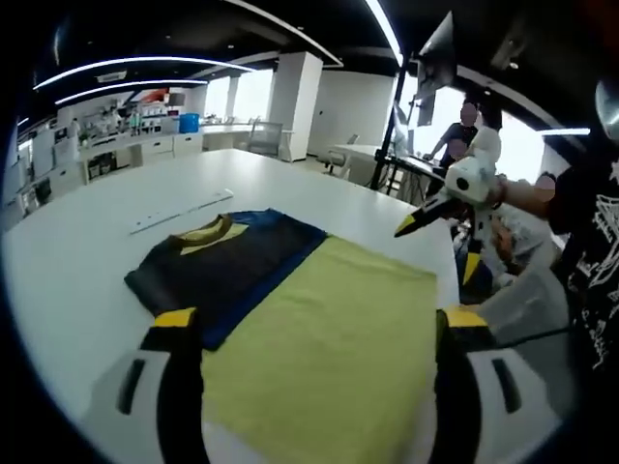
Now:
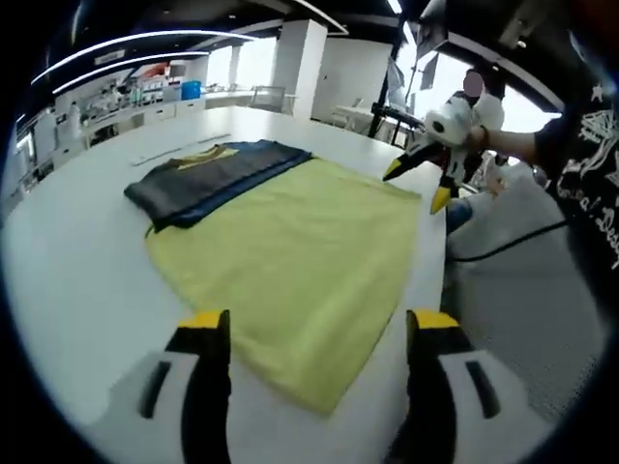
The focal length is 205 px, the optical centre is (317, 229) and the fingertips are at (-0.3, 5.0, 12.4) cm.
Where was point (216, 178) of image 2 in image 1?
[228, 276]
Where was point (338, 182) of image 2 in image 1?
[356, 271]
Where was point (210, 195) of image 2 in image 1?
[226, 306]
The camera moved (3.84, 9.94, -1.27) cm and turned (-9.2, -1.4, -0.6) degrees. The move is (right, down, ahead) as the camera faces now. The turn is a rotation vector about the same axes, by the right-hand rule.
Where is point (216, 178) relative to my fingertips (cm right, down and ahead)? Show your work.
Match in image 1: (228, 276)
Lens distortion: too large to triangulate
Depth by eye ≈ 28.0 cm
Right of the camera ≈ -15.6 cm
Down from the camera ≈ -7.9 cm
From the fingertips = (right, down, depth) − fingertips = (-15.6, -7.9, 28.0) − (-0.3, 5.0, 12.4) = (-15.3, -12.9, 15.6) cm
Between the fingers? no
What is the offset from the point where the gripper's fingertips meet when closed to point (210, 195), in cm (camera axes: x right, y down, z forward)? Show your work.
Match in image 1: (226, 306)
Lens distortion: too large to triangulate
Depth by eye ≈ 24.4 cm
Right of the camera ≈ -14.3 cm
Down from the camera ≈ -4.5 cm
From the fingertips = (right, down, depth) − fingertips = (-14.3, -4.5, 24.4) − (-0.3, 5.0, 12.4) = (-14.0, -9.5, 12.0) cm
Between the fingers? no
